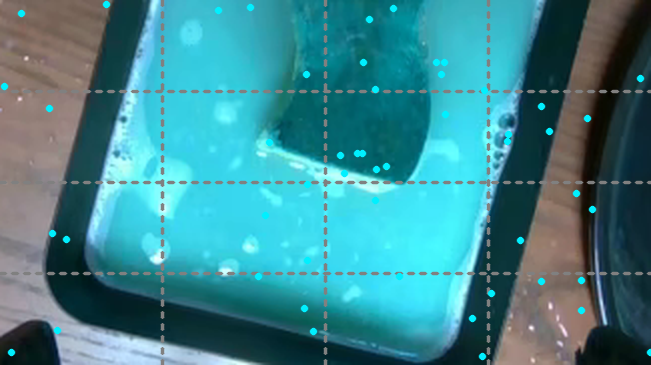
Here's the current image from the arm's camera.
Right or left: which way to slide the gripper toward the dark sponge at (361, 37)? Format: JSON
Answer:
{"answer": "right"}
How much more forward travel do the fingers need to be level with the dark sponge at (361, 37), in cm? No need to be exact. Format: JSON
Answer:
{"answer_cm": 21}
